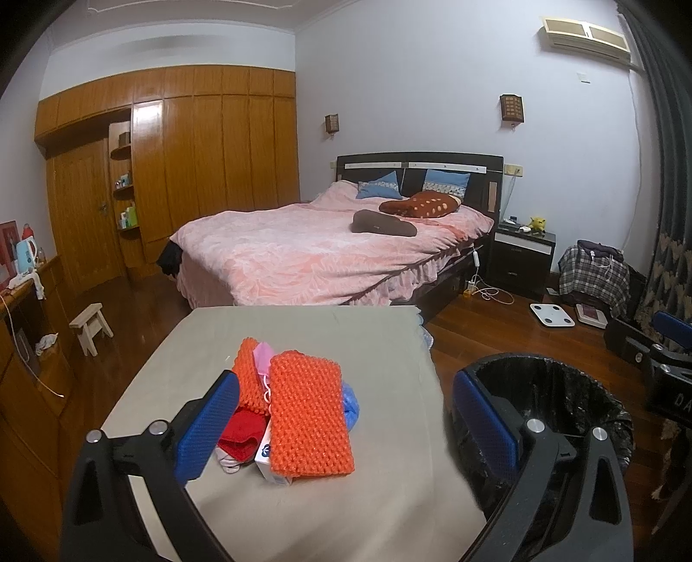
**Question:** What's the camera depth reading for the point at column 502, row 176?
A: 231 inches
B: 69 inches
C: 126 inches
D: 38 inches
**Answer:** B

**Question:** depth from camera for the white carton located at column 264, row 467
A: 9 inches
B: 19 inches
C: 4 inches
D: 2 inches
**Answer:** A

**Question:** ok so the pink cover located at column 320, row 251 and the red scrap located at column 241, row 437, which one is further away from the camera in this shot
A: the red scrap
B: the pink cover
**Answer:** B

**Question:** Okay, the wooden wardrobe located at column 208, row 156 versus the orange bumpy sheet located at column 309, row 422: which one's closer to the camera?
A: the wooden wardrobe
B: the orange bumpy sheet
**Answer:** B

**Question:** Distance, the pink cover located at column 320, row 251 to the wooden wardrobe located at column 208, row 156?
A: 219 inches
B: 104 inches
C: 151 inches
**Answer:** B

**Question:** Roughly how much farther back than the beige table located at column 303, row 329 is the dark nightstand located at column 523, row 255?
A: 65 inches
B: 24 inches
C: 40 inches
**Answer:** C

